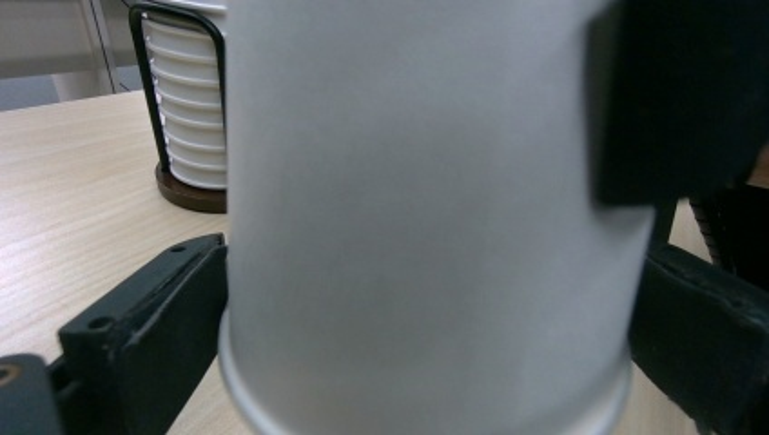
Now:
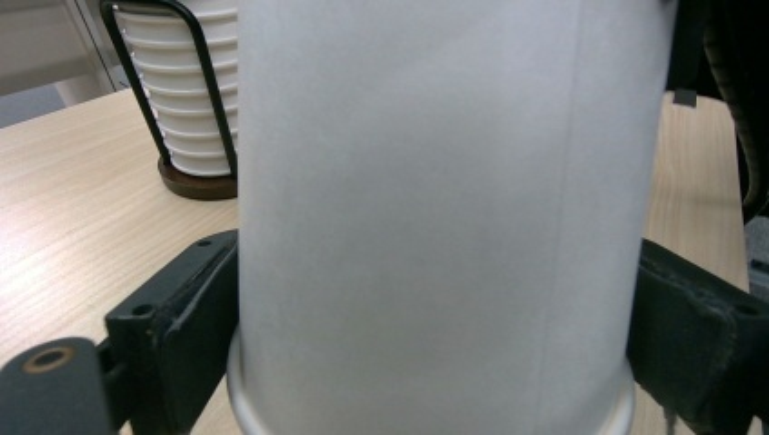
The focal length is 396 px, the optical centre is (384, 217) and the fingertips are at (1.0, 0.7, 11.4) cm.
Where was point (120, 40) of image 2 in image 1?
[142, 46]
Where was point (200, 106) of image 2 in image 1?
[211, 119]
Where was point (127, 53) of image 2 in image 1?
[147, 59]
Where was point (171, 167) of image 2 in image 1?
[169, 174]
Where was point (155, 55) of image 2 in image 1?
[174, 65]
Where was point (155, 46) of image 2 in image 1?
[176, 56]
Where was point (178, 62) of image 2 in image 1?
[197, 75]
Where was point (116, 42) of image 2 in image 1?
[139, 48]
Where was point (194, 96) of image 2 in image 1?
[207, 110]
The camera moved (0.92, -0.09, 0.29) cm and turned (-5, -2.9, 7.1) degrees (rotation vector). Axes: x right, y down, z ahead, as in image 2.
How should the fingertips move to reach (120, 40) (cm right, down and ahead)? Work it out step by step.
Same point in image 1: (142, 46)
Lens distortion: small
Without the rotation = (142, 46) rotated by (5, 2.9, -7.1) degrees = (139, 40)
Parallax in x = 139 - 120 = 19 px
Pixels from centre = 139 - 384 = -245 px
Depth = (focal length * move right - pixels from centre * move ahead) / parallax = (396 * 0.92 - (-245) * 0.29) / 19 = (364.32 - (-71.05)) / 19 = 435.37 / 19 = 22.9 cm
Right of the camera ≈ -15.5 cm
Down from the camera ≈ -10.4 cm
Offset = (right, down, depth) - fingertips = (-15.5, -10.4, 22.9) - (1.0, 0.7, 11.4) = (-16.5, -11.1, 11.5) cm
Between the fingers? no
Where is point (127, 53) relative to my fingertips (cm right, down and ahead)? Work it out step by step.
Same point in image 1: (147, 59)
Lens distortion: small
Without the rotation = (147, 59) rotated by (5, 2.9, -7.1) degrees = (146, 53)
Parallax in x = 146 - 127 = 19 px
Pixels from centre = 146 - 384 = -238 px
Depth = (focal length * move right - pixels from centre * move ahead) / parallax = (396 * 0.92 - (-238) * 0.29) / 19 = (364.32 - (-69.02)) / 19 = 433.34 / 19 = 22.8 cm
Right of the camera ≈ -15.0 cm
Down from the camera ≈ -9.6 cm
Offset = (right, down, depth) - fingertips = (-15.0, -9.6, 22.8) - (1.0, 0.7, 11.4) = (-16.0, -10.3, 11.4) cm
Between the fingers? no
